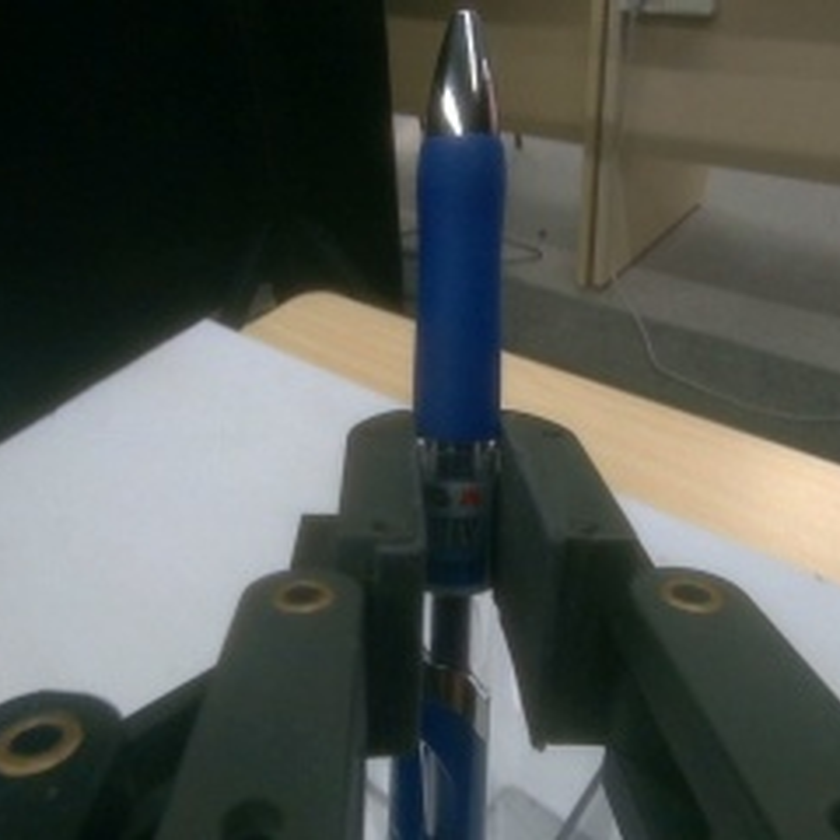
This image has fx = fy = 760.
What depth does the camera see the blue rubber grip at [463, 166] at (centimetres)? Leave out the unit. 8.3
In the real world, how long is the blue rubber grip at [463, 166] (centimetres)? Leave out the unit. 3.3
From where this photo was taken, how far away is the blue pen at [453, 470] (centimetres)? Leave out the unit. 8.6
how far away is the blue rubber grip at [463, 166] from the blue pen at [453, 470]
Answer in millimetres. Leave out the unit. 34
